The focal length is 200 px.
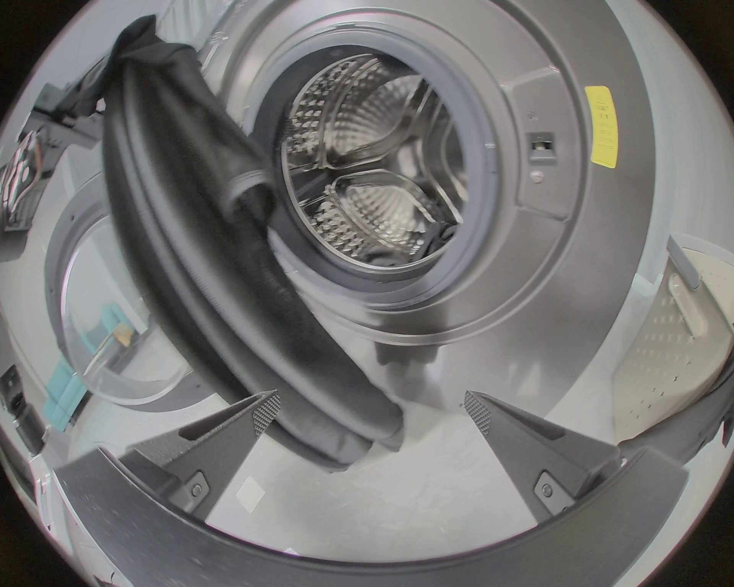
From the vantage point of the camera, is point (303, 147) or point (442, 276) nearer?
point (442, 276)

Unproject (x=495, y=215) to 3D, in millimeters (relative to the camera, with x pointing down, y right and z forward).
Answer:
(-62, 102, 137)

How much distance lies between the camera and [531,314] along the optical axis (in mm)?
162

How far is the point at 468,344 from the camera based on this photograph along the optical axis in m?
0.229

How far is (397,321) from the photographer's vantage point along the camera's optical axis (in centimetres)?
27.6

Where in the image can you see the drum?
(375,175)

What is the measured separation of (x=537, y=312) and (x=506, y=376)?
4.84 inches

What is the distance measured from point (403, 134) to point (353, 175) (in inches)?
7.06

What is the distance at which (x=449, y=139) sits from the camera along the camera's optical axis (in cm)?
31.9

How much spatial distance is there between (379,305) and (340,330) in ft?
0.420

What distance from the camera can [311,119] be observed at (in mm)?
359

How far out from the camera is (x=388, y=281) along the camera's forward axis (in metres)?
0.303

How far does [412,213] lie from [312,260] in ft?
0.935

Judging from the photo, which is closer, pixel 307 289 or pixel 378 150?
pixel 307 289

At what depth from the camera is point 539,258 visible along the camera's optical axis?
134mm

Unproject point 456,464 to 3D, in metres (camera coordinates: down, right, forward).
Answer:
(0.341, 0.174, 0.293)

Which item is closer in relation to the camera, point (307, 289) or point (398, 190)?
point (307, 289)

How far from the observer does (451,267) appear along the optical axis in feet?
0.609
